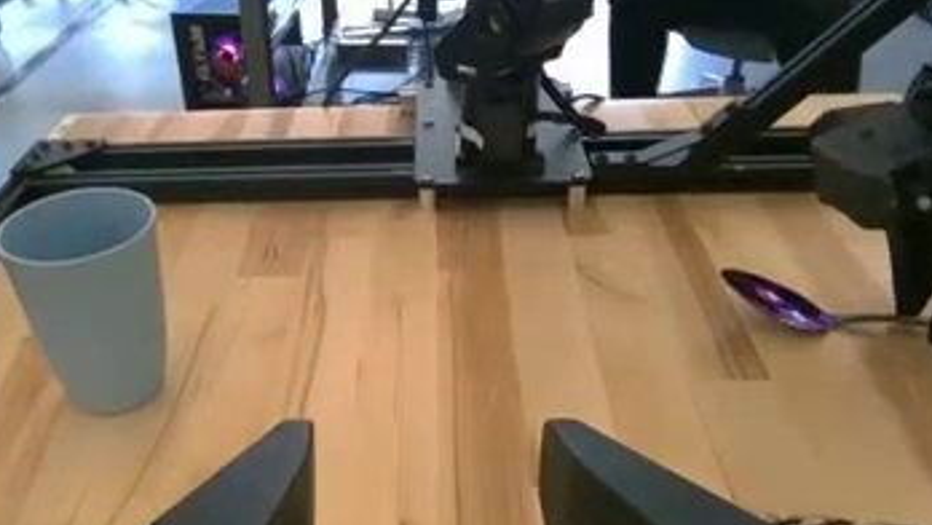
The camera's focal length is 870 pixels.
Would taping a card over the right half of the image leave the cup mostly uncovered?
yes
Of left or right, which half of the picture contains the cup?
left
